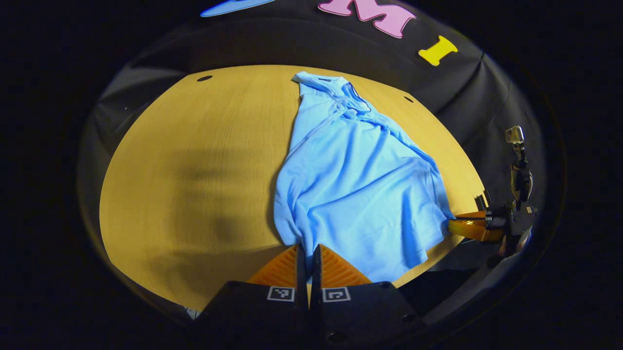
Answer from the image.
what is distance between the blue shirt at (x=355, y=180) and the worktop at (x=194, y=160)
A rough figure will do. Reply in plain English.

The straight-line distance between the blue shirt at (x=355, y=180) and the worktop at (x=194, y=160) is 21 cm.

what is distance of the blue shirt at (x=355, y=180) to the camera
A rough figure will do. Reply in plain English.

The blue shirt at (x=355, y=180) lies at roughly 19 cm from the camera.

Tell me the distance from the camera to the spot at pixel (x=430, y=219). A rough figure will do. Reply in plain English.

As far as I can tell, the spot at pixel (x=430, y=219) is 18 cm from the camera.

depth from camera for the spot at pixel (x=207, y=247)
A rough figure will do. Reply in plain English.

Looking through the camera, the spot at pixel (x=207, y=247) is about 11 cm away.

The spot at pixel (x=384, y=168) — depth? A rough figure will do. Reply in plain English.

The camera sees the spot at pixel (x=384, y=168) at a depth of 21 cm.

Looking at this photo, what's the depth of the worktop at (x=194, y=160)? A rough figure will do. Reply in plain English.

From the lens, the worktop at (x=194, y=160) is about 17 cm away.

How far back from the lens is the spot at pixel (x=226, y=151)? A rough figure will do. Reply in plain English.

The estimated depth of the spot at pixel (x=226, y=151) from the camera is 18 cm.

